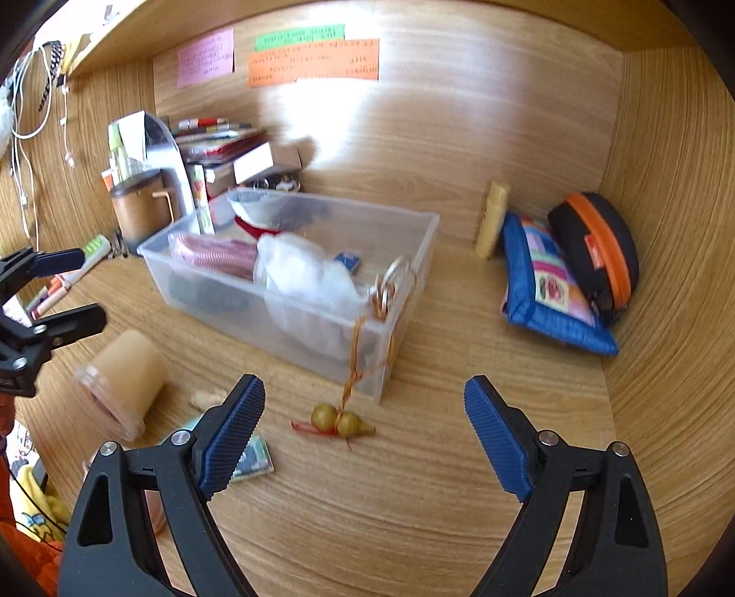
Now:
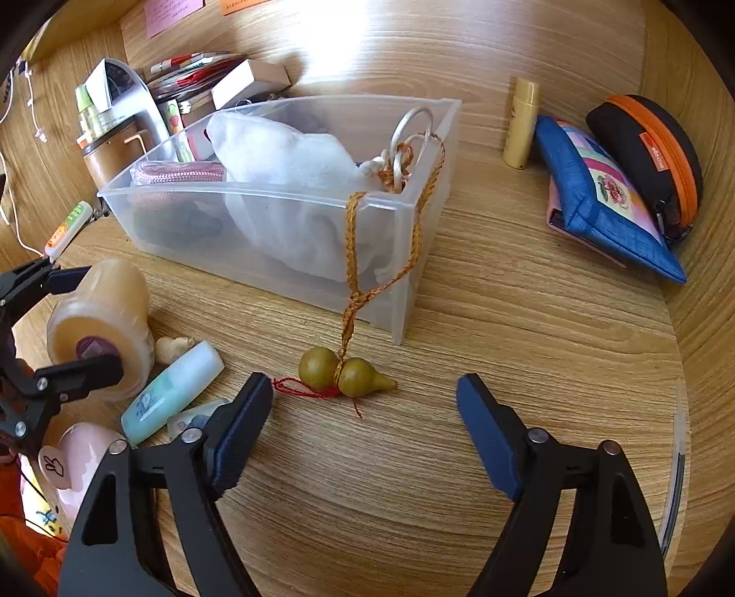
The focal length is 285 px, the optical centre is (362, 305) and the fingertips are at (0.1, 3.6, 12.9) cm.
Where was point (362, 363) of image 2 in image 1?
[352, 415]
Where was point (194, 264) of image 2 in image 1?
[223, 329]
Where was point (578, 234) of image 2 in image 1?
[518, 325]
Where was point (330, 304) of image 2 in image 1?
[332, 374]
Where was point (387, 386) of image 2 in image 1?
[369, 431]
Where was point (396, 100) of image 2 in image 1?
[389, 211]
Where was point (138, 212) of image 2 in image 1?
[174, 277]
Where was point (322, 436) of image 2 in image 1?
[324, 460]
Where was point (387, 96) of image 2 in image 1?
[382, 206]
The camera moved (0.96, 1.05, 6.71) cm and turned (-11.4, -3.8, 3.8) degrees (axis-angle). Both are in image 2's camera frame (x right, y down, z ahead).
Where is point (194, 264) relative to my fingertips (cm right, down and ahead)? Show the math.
In image 1: (223, 329)
Lens distortion: too large to triangulate
Depth by eye ≈ 17.2 cm
Right of the camera ≈ -11.7 cm
Down from the camera ≈ -2.9 cm
From the fingertips = (right, down, depth) − fingertips = (-11.7, -2.9, 17.2) − (0.1, 3.6, 12.9) = (-11.8, -6.5, 4.3) cm
Would the fingertips close on that exact spot? no
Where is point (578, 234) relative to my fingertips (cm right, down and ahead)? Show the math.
In image 1: (518, 325)
Lens distortion: too large to triangulate
Depth by eye ≈ 13.8 cm
Right of the camera ≈ 13.7 cm
Down from the camera ≈ -4.5 cm
From the fingertips = (right, down, depth) − fingertips = (13.7, -4.5, 13.8) − (0.1, 3.6, 12.9) = (13.6, -8.1, 0.9) cm
Would the fingertips close on that exact spot? no
